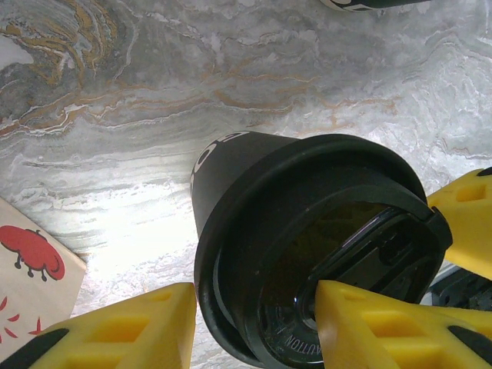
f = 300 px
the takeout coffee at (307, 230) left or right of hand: right
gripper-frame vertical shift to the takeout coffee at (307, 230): up 2 centimetres
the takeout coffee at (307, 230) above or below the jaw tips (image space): above
